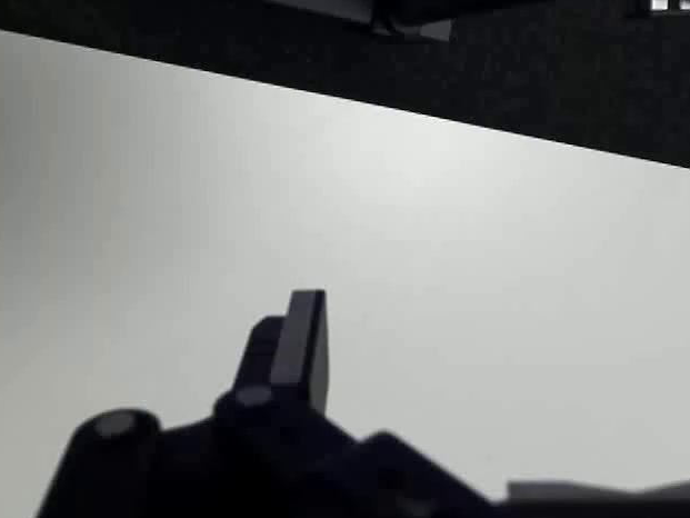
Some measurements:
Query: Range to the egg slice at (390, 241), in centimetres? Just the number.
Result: Not in view
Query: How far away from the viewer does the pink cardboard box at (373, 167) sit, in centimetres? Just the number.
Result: Not visible
Query: What depth does the camera see the spot at pixel (70, 7) at, in centimetres? Just the number.
Result: 121.8
Query: Work out how far the spot at pixel (421, 412) is from the camera's viewpoint. In centimetres, please. Just the number.
Result: 54.6
Query: If I'm looking through this camera, how far away is the tabletop at (551, 265), in centimetres? Just the number.
Result: 54.3
